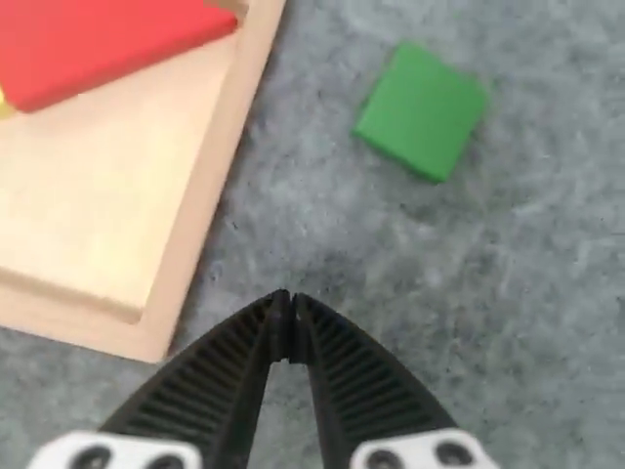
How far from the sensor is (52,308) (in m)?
0.12

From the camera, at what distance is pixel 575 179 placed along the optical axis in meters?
0.17

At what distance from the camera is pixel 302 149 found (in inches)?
5.86

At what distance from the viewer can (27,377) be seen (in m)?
0.13

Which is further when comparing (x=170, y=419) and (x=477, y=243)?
(x=477, y=243)

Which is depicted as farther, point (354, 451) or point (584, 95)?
point (584, 95)

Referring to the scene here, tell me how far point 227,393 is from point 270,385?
57 millimetres

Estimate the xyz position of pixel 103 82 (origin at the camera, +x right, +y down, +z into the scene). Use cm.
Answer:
(-6.6, -4.6, 13.4)

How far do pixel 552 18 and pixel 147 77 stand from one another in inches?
5.96

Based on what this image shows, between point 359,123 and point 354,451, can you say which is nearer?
point 354,451

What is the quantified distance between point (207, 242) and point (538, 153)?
125mm

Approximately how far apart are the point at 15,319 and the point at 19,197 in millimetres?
35

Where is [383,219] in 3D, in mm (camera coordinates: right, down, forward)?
(21, -5, 153)

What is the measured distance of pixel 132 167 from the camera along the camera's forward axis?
136 mm

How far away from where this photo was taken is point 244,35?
13.9 centimetres

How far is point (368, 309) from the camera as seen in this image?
15.1cm

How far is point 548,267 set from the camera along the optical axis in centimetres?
16.5
